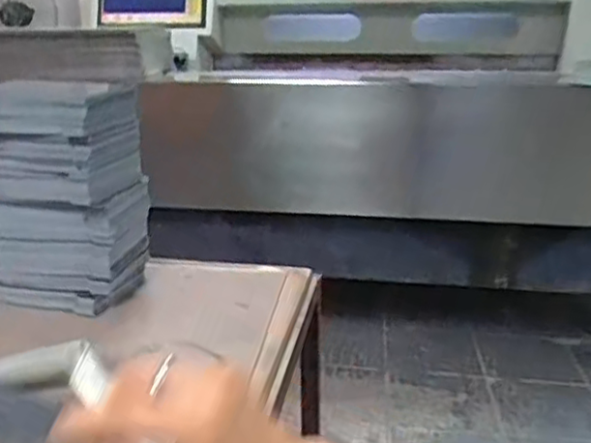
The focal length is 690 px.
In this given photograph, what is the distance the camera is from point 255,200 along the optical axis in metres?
2.028

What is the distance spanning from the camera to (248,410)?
0.362 m

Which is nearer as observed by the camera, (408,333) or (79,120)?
(79,120)

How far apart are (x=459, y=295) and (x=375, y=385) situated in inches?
13.63

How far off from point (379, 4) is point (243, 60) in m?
0.736

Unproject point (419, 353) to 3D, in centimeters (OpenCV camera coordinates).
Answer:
(37.0, 39.7, 209.4)

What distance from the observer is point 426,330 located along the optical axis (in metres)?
2.096

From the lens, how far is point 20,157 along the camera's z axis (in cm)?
73.4

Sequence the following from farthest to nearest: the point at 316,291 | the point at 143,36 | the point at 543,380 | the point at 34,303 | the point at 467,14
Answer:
the point at 143,36 > the point at 543,380 > the point at 467,14 > the point at 316,291 > the point at 34,303

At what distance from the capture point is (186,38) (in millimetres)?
2200

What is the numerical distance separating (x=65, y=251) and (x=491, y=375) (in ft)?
4.895

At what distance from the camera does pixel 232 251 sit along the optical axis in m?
2.063

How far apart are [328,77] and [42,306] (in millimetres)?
956

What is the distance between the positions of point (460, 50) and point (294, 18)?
45.0 centimetres

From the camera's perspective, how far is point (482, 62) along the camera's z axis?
1.663m

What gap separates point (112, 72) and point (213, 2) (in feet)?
4.031

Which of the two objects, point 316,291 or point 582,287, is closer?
point 316,291

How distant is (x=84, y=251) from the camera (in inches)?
29.86

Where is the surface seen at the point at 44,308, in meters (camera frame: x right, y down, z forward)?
(-0.289, 0.100, 0.777)

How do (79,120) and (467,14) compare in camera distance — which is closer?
(79,120)

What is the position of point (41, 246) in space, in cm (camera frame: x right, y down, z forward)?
(-29.0, 2.8, 76.7)

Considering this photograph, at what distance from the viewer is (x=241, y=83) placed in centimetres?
167.1

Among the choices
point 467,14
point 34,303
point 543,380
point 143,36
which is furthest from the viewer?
point 143,36
